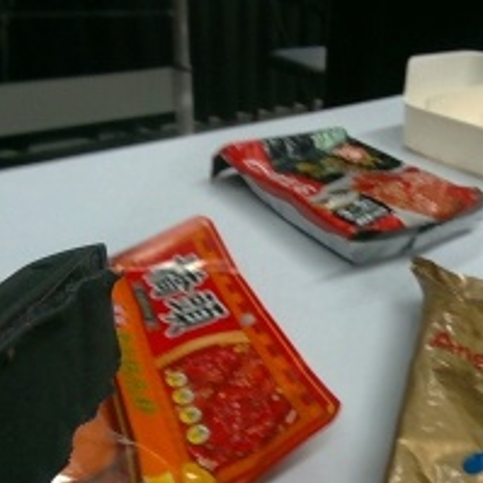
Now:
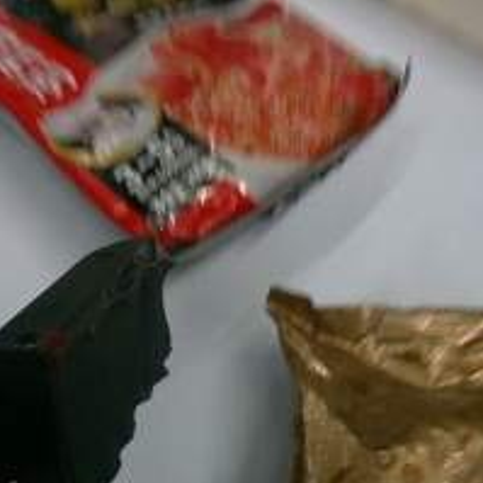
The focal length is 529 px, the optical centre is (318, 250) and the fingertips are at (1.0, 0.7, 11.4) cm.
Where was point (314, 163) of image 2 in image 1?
[437, 219]
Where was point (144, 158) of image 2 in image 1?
[352, 206]
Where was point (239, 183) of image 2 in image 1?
[399, 218]
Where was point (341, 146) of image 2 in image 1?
[452, 216]
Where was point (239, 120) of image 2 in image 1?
[398, 197]
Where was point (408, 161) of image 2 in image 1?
out of view
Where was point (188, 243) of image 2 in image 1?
[373, 234]
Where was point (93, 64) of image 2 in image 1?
[323, 183]
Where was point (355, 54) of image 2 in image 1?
[459, 184]
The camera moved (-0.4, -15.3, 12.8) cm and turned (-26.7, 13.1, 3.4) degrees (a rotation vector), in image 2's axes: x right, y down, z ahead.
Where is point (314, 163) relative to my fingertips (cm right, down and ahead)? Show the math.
Match in image 1: (437, 219)
Lens distortion: small
With the camera's turn undone = (437, 219) rotated by (26.7, -13.1, -3.4) degrees = (310, -57)
Parallax in y = -57 - 163 = -220 px
Pixels from centre = -57 - 250 = -307 px
Depth = (focal length · move down - pixels from centre · move ahead) / parallax = (529 · (-15.3) - (-307) · 12.8) / (-220) = (-8093.7 - (-3929.6)) / (-220) = -4164.1 / (-220) = 18.9 cm
Right of the camera = (x - centre x) · depth / focal length = (314 - 318) · 18.9 / 529 = -0.1 cm
Down from the camera = (y - centre y) · depth / focal length = (163 - 250) · 18.9 / 529 = -3.1 cm
From the fingertips = (right, down, depth) - fingertips = (-0.1, -3.1, 18.9) - (1.0, 0.7, 11.4) = (-1.1, -3.8, 7.5) cm
Between the fingers? no
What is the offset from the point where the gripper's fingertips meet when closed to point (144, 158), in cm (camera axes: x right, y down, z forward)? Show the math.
Match in image 1: (352, 206)
Lens distortion: small
With the camera's turn undone = (352, 206) rotated by (26.7, -13.1, -3.4) degrees = (212, -76)
Parallax in y = -76 - 158 = -234 px
Pixels from centre = -76 - 250 = -326 px
Depth = (focal length · move down - pixels from centre · move ahead) / parallax = (529 · (-15.3) - (-326) · 12.8) / (-234) = (-8093.7 - (-4172.8)) / (-234) = -3920.9 / (-234) = 16.8 cm
Right of the camera = (x - centre x) · depth / focal length = (144 - 318) · 16.8 / 529 = -5.5 cm
Down from the camera = (y - centre y) · depth / focal length = (158 - 250) · 16.8 / 529 = -2.9 cm
From the fingertips = (right, down, depth) - fingertips = (-5.5, -2.9, 16.8) - (1.0, 0.7, 11.4) = (-6.5, -3.6, 5.4) cm
Between the fingers? no
